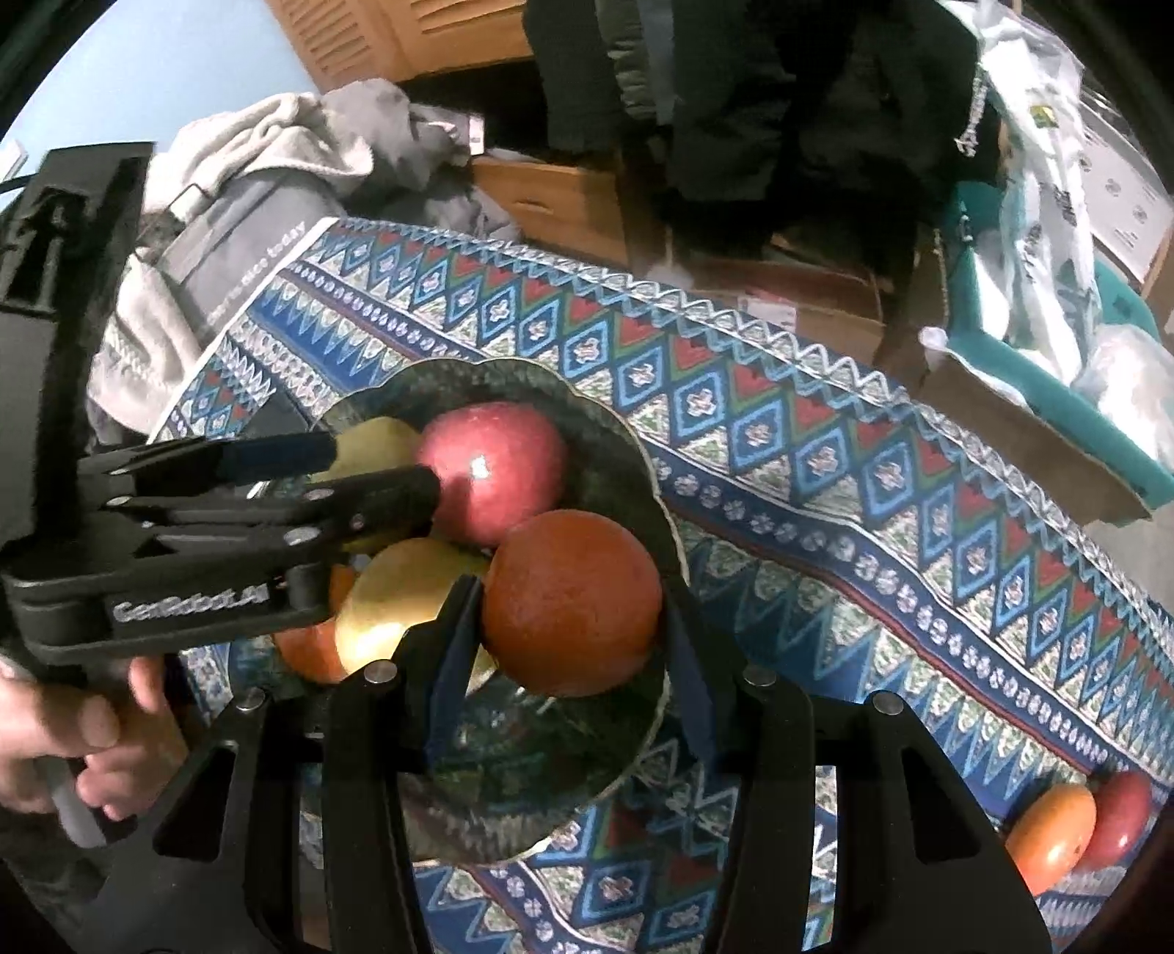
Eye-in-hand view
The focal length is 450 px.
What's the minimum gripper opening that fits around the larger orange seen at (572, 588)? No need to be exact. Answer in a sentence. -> That'd be about 42 mm.
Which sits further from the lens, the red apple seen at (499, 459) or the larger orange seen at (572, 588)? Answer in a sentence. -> The red apple, it's more distant.
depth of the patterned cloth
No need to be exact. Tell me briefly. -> 154 mm, roughly.
